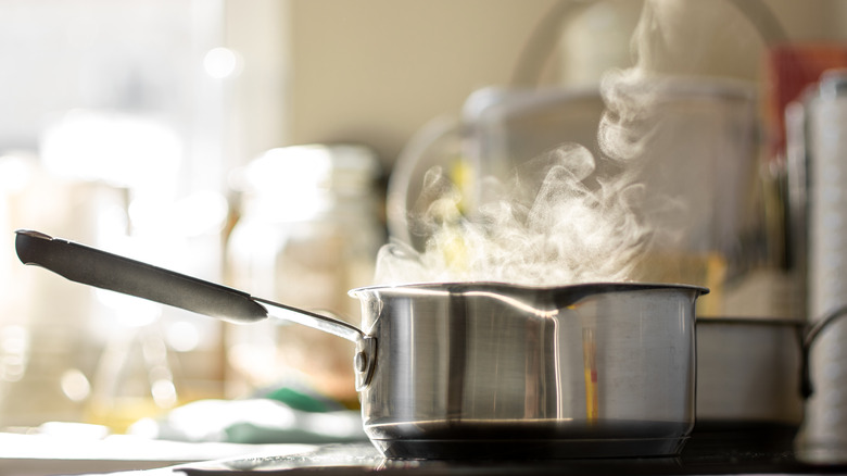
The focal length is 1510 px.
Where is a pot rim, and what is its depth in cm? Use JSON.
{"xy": [517, 288], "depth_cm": 73.3}
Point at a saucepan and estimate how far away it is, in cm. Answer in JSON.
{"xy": [477, 355], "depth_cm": 73.4}
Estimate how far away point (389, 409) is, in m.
0.752
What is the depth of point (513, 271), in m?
0.892
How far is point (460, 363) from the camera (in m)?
0.735
